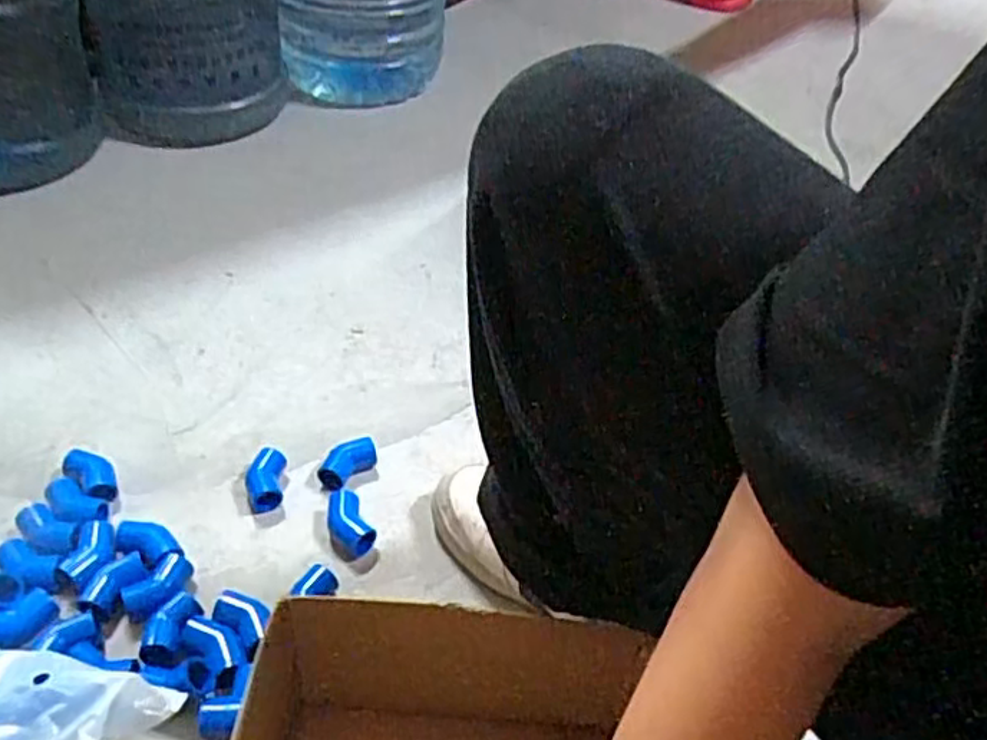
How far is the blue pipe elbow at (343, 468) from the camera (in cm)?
73.7
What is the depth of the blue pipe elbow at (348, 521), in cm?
68.1
